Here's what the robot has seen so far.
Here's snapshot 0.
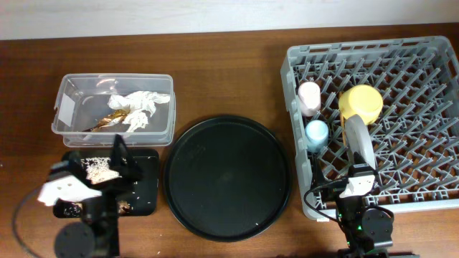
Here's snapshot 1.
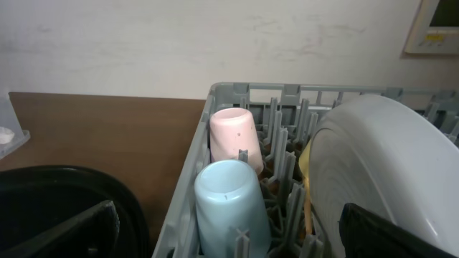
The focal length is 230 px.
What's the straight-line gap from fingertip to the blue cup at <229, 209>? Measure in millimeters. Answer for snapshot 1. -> 98
